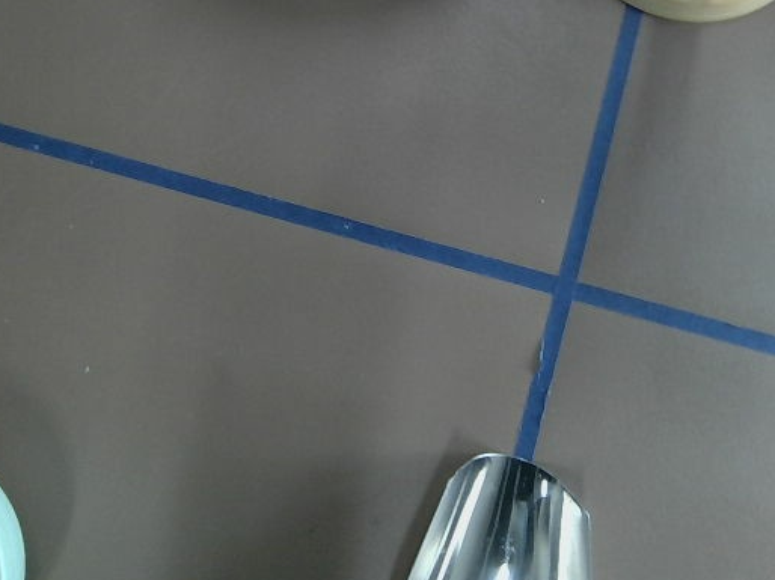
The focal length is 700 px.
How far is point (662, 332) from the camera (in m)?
0.349
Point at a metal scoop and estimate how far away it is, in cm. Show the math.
Pixel: (507, 531)
Opposite edges: (431, 522), (588, 522)
Span in the image = 588 − 431 = 157 px
Real span ≈ 7.3 cm
Depth = focal length × real span ÷ span in the image = 700 × 7.3 ÷ 157 = 32.5 cm
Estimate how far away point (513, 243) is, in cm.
35.6
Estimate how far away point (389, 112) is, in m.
0.367
